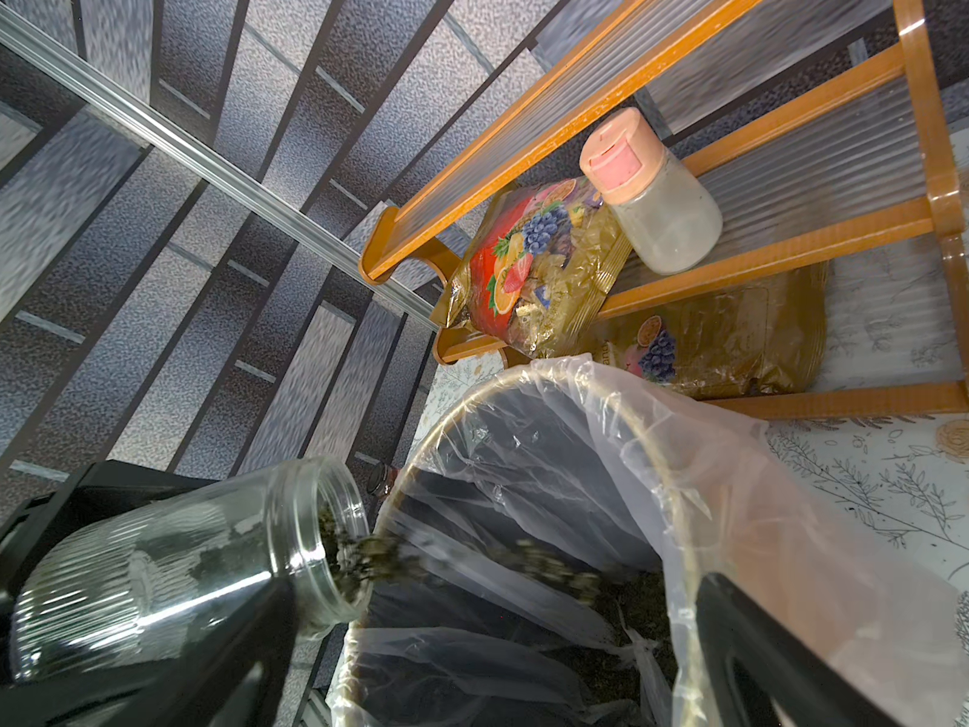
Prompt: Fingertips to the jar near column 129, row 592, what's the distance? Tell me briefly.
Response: Around 15.1 centimeters to the jar near column 129, row 592.

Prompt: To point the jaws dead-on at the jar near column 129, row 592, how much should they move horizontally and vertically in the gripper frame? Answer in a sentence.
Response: The gripper should go 13.7 centimeters to the left and 5.1 centimeters down.

